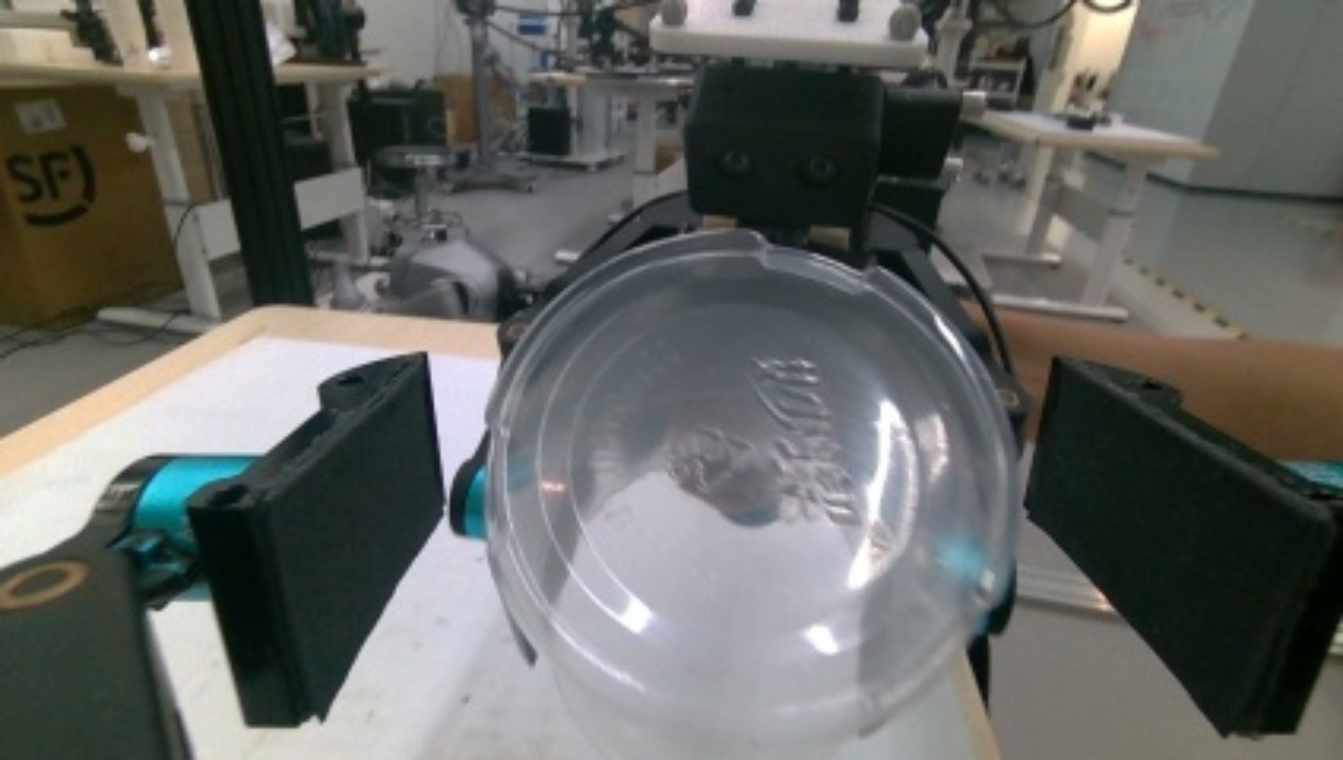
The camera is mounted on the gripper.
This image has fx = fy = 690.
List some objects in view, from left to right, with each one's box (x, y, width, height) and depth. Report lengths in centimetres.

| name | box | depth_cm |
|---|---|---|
| cardboard box | [0, 86, 181, 240] | 197.7 |
| white workbench | [0, 307, 998, 453] | 28.2 |
| white workbench | [0, 63, 380, 260] | 187.2 |
| cardboard box | [168, 92, 57, 111] | 186.7 |
| gray stool | [374, 146, 82, 76] | 272.0 |
| cardboard box | [434, 73, 82, 73] | 404.9 |
| white workbench | [519, 70, 105, 101] | 472.8 |
| white workbench | [969, 111, 247, 209] | 229.5 |

